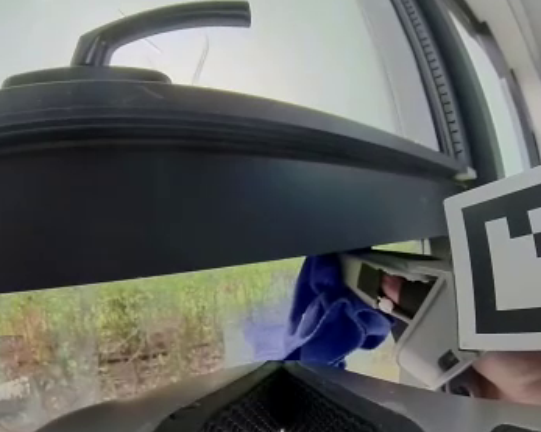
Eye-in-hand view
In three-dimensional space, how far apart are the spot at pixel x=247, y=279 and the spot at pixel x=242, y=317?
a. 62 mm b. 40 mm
b.
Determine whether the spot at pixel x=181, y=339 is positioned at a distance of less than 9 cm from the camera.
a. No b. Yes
a.
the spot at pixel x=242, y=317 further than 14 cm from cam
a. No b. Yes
b.
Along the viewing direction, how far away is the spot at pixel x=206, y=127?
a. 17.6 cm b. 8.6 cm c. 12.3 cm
c.
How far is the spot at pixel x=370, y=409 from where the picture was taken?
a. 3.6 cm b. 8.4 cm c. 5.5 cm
c.
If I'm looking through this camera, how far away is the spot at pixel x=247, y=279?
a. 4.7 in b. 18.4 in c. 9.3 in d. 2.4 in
c.
